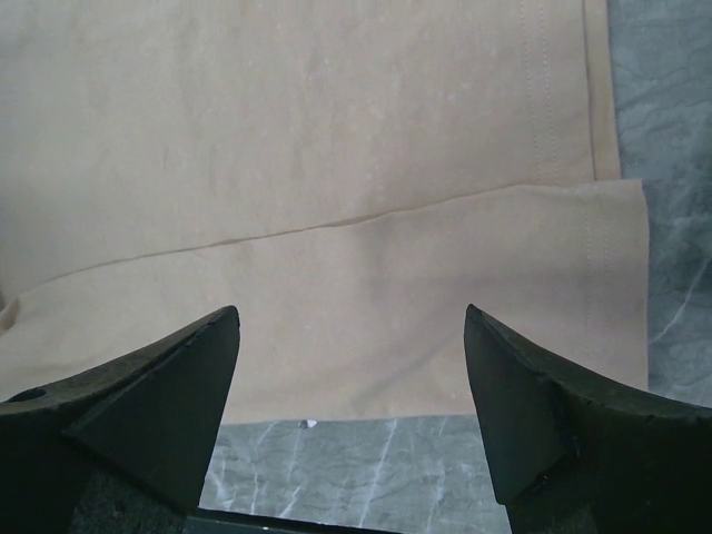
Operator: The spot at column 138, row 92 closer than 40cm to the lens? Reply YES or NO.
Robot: YES.
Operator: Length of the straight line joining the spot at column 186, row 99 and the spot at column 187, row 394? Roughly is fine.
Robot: 18cm.
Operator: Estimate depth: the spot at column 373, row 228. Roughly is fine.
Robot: 22cm.
